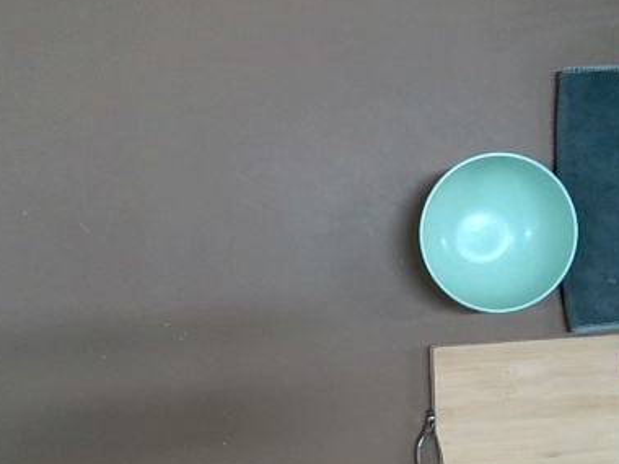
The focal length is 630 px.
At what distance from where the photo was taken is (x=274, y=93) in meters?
0.58

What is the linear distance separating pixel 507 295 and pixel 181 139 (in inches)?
12.59

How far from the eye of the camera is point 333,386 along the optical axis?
0.57 metres

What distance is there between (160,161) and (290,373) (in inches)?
8.90

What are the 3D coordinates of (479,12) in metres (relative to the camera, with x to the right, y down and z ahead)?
(0.154, -0.198, 0.584)

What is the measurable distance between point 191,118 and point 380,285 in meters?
0.23

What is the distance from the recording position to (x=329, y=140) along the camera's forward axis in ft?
1.90

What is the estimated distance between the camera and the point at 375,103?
580mm

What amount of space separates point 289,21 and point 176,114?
131mm

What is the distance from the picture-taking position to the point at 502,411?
0.56 metres

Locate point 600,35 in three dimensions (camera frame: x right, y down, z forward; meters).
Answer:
(0.265, -0.179, 0.586)

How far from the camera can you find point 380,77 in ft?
1.91

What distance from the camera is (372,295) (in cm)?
57.5

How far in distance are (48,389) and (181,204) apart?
0.21m

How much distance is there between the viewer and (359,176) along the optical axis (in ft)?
1.90

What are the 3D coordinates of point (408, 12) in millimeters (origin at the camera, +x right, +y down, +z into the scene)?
(89, -198, 583)

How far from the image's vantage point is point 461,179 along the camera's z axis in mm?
548

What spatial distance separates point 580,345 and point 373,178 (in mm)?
242
